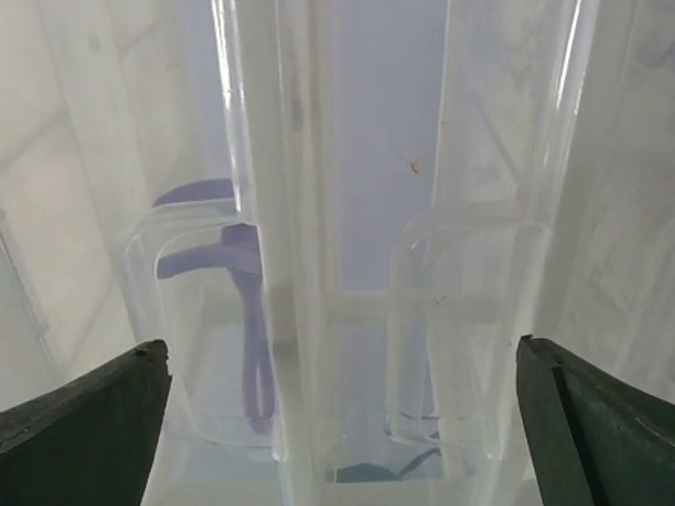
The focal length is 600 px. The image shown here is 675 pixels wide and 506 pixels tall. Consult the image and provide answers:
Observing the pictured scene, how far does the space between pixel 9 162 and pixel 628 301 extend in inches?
9.10

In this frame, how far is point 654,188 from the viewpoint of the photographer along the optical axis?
0.227 meters

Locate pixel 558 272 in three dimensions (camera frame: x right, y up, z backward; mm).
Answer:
(54, -5, -142)

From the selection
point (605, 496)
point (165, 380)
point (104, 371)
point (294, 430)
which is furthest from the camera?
point (294, 430)

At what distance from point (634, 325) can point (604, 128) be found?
148 mm

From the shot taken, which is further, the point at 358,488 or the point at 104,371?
the point at 358,488

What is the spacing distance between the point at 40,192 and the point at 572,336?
266mm

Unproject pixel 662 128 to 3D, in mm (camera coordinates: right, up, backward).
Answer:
(123, 47, -221)

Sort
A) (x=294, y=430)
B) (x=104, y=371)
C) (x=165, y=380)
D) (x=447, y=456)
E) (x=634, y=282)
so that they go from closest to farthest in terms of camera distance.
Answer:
(x=104, y=371)
(x=165, y=380)
(x=294, y=430)
(x=447, y=456)
(x=634, y=282)

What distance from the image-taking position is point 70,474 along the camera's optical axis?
0.327 ft

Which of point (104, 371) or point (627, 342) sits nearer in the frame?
point (104, 371)

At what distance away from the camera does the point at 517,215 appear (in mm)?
142

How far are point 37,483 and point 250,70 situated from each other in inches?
3.13

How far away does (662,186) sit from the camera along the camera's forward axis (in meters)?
0.222

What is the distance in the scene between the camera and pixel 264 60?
116mm

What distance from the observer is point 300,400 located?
162 mm

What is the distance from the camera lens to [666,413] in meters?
0.089

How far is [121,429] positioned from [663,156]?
0.683ft

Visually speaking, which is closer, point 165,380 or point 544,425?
point 544,425

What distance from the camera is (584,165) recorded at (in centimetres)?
12.7

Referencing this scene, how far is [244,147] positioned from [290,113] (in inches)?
0.46

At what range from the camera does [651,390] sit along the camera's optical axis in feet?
0.729

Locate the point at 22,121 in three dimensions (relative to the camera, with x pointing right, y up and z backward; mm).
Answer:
(-74, 31, -145)
